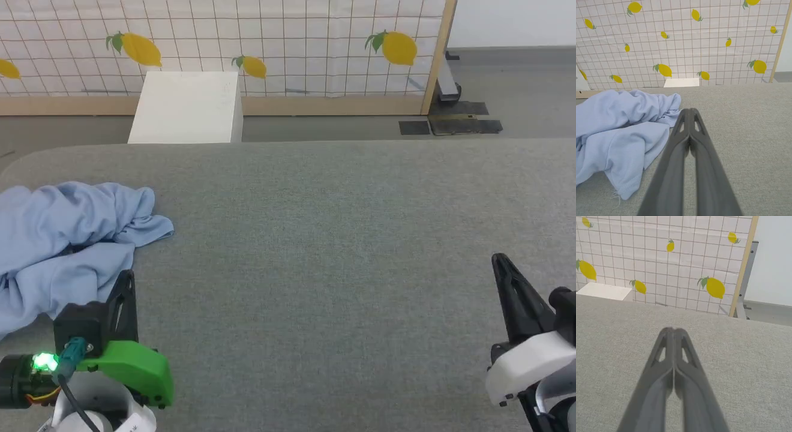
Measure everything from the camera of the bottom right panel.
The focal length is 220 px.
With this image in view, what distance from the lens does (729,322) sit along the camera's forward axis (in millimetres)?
423

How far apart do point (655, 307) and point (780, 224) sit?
0.696m

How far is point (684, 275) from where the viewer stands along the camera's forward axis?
33.32 inches

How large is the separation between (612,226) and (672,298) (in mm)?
363

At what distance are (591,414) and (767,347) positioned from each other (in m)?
0.282

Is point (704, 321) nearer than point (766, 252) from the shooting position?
Yes

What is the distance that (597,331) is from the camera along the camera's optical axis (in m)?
0.343

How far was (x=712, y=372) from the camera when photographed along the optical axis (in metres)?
0.306

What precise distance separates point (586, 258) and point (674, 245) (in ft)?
1.245

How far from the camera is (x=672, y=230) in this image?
757mm

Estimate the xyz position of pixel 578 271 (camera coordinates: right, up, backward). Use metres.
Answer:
(-0.461, 0.229, -0.908)

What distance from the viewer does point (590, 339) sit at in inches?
12.71

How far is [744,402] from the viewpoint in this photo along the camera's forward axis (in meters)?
0.273

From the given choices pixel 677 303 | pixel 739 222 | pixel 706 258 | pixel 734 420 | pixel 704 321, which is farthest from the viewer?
pixel 677 303

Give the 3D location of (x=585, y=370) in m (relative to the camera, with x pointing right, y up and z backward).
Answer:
(-0.126, -0.060, -0.271)

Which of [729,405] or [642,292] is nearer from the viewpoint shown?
[729,405]

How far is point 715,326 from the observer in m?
0.403

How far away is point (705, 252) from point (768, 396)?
60.7cm

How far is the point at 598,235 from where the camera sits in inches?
31.73

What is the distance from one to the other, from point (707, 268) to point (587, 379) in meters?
0.652

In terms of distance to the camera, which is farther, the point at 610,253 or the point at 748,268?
the point at 748,268

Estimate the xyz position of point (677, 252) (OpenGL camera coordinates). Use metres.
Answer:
(-0.023, 0.266, -0.798)

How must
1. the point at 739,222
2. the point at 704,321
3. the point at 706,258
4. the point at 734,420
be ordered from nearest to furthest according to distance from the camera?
the point at 734,420 < the point at 704,321 < the point at 739,222 < the point at 706,258
